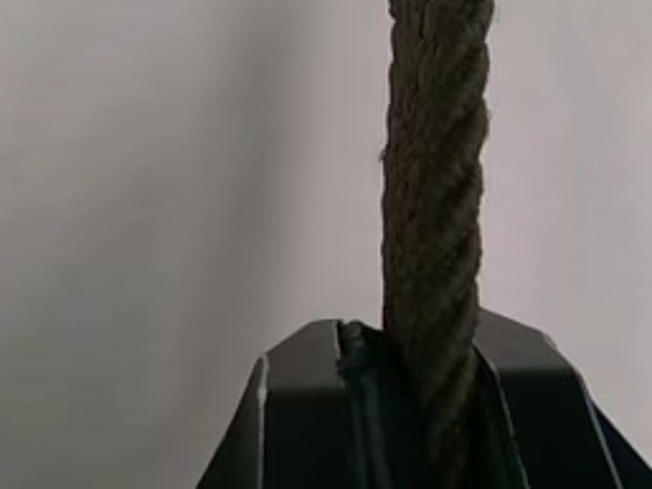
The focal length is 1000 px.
> Is point x=627, y=203 less than 10 inches from the camera? (yes/no)
Yes
> How far is point x=617, y=148 from where the picture was taken? Answer in a sentence.
The photo places point x=617, y=148 at a depth of 6.3 inches.
> How far are point x=627, y=203 and point x=447, y=302 from each other? Answer in a sentence.
In the real scene, point x=627, y=203 and point x=447, y=302 are separated by 3.7 inches, point to point.
> Can you tell how far point x=470, y=259 is from the camera? Answer in a sentence.
The depth of point x=470, y=259 is 2.9 inches.
